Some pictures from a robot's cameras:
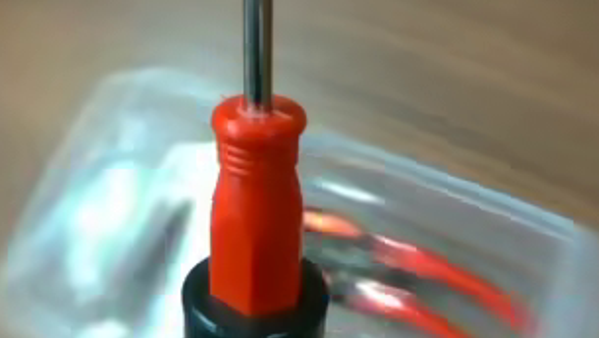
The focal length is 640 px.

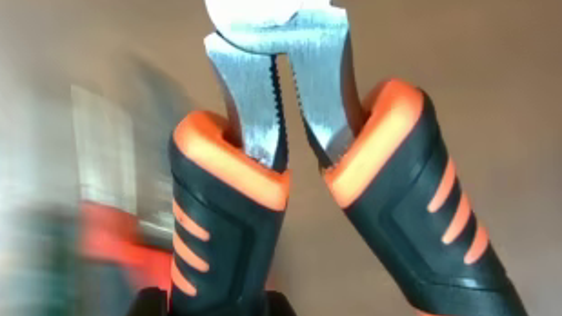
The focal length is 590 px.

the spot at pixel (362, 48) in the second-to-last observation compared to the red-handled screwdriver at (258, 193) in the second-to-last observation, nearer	the red-handled screwdriver at (258, 193) in the second-to-last observation
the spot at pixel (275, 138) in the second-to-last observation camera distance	0.069 m
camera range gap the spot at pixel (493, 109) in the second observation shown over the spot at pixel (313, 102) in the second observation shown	0.193 m
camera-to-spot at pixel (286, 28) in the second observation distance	0.075 m
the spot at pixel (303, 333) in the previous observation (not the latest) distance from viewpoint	0.073 m
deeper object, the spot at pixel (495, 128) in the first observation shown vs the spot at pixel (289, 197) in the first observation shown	the spot at pixel (495, 128) in the first observation shown
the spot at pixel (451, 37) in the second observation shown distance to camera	0.270 m
